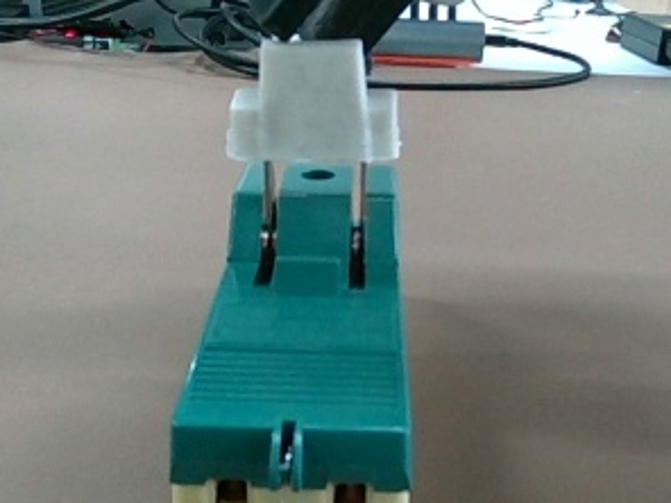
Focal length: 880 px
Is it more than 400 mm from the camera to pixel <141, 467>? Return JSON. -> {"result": false}
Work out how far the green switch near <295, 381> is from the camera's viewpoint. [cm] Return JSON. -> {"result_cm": 16.9}
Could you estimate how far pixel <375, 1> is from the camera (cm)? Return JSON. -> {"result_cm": 21.4}
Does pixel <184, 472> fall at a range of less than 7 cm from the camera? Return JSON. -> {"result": false}
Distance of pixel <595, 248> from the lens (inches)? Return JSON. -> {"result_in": 12.5}
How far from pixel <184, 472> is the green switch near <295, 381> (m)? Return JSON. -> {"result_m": 0.027}
